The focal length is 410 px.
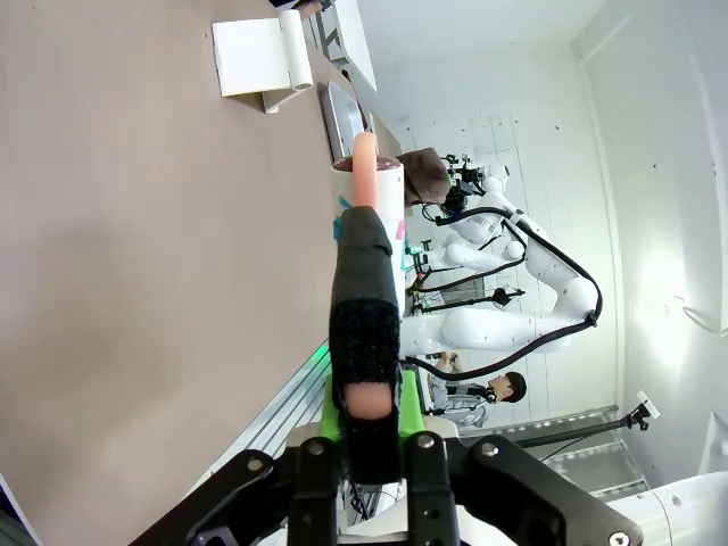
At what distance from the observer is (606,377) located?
4215 millimetres

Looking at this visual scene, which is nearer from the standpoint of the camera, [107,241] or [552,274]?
[107,241]

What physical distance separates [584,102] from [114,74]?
4.67 metres

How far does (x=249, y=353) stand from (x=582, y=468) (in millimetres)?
4062

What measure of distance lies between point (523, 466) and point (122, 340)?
10.43 inches

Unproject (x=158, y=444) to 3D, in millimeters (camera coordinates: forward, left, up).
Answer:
(265, 159, -112)

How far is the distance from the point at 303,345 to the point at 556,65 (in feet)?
14.98

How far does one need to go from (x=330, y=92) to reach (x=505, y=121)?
12.438 ft

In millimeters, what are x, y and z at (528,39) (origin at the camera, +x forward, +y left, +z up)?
(3566, -1659, 2704)

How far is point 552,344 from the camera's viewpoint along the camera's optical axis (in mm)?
1107

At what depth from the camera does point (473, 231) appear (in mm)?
1272

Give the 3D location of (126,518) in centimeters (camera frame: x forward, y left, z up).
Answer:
(21.4, 16.5, -15.1)

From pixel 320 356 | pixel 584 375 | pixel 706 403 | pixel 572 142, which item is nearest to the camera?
pixel 320 356

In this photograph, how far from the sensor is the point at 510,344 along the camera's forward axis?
1062mm

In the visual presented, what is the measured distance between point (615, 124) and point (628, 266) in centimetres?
142.1

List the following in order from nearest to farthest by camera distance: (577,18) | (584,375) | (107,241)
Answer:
(107,241) → (577,18) → (584,375)

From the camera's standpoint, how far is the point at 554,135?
389.0cm

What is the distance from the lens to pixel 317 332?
0.63 metres

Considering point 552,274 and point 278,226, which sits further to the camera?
point 552,274

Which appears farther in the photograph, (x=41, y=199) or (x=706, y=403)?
(x=706, y=403)

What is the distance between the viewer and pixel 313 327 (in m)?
0.62

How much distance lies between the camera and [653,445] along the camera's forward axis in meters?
3.14

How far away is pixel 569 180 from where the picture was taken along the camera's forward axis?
3948mm
